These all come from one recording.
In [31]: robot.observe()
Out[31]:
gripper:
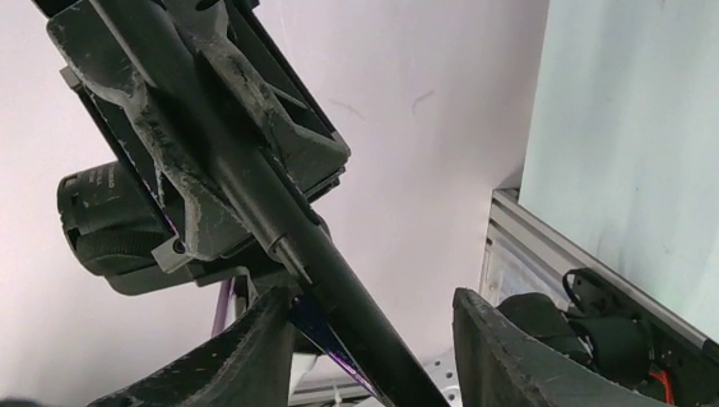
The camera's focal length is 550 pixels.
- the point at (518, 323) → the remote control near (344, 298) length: 34.9 centimeters
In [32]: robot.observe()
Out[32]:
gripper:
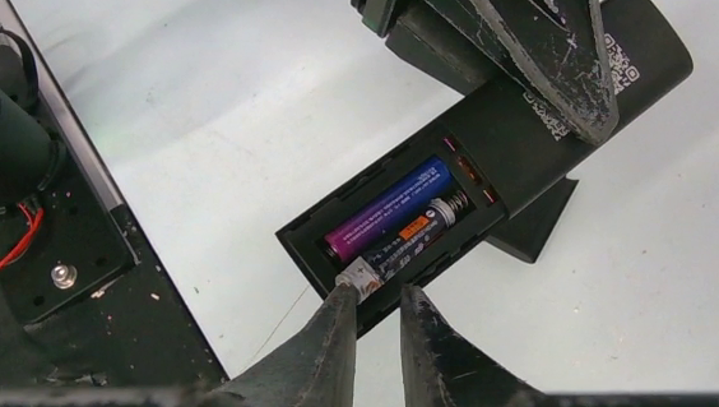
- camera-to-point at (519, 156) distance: 17.0 centimeters
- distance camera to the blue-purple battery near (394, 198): 16.6 centimeters
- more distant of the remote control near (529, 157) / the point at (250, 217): the point at (250, 217)
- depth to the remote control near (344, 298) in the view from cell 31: 11.6 centimeters
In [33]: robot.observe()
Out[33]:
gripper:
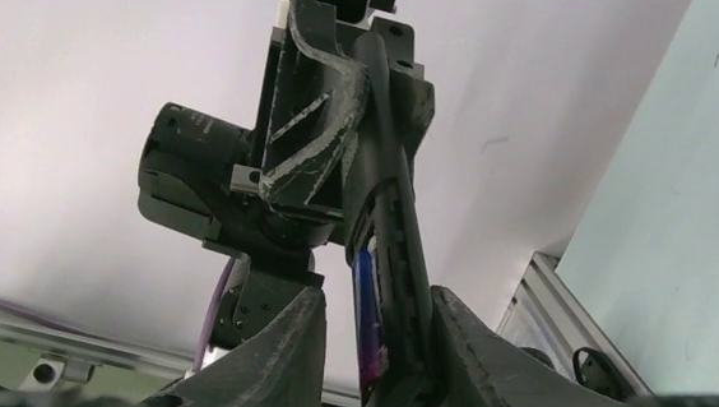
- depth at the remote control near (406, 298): 12.3 centimeters
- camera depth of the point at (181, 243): 70.8 centimeters
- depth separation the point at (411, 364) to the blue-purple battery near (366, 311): 2.5 centimeters
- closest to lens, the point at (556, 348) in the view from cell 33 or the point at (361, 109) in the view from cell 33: the point at (361, 109) in the view from cell 33
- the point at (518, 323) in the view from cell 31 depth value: 43.0 centimeters
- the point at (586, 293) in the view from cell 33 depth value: 59.0 centimeters
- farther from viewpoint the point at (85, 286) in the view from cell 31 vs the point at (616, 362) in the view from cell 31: the point at (85, 286) in the view from cell 31
